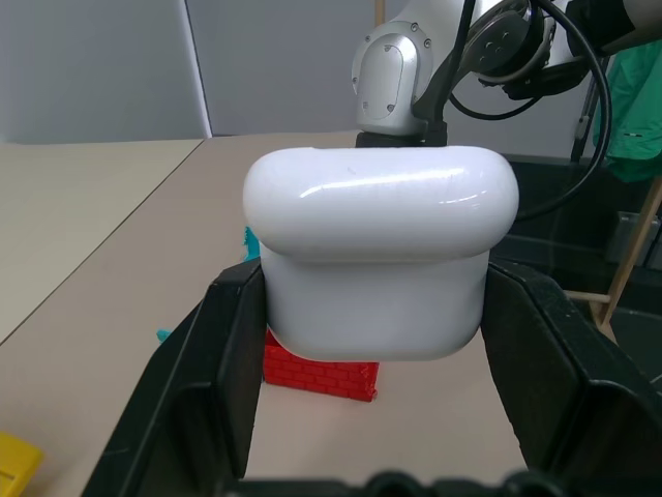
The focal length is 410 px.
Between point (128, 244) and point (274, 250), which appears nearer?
point (274, 250)

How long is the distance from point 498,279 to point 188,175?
55.1 cm

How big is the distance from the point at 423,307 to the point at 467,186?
0.089 ft

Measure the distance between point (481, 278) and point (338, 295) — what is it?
0.03 metres

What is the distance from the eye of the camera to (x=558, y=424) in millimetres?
62

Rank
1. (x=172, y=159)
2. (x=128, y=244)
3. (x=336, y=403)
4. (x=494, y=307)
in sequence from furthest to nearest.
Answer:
(x=172, y=159) > (x=128, y=244) > (x=336, y=403) > (x=494, y=307)

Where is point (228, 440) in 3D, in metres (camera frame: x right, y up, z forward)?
(-0.016, -0.030, 0.065)

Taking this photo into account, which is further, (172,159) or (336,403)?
(172,159)

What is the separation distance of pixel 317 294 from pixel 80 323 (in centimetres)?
30.0

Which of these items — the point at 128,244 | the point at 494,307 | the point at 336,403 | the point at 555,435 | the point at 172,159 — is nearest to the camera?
the point at 555,435

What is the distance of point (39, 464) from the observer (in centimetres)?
19.4

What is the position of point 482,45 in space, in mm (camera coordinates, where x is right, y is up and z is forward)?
(94, 128, 251)

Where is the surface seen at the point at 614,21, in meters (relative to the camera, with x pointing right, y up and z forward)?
(0.185, 0.150, 0.263)

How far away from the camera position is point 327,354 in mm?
93

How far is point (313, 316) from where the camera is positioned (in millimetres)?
89

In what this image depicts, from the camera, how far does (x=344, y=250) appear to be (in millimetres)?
76

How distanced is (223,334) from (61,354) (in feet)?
0.93

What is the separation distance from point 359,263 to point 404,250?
11 mm

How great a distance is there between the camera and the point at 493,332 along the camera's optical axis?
0.09m

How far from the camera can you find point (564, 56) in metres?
0.29

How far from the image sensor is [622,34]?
266 millimetres

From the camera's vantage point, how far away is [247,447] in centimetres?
7.1
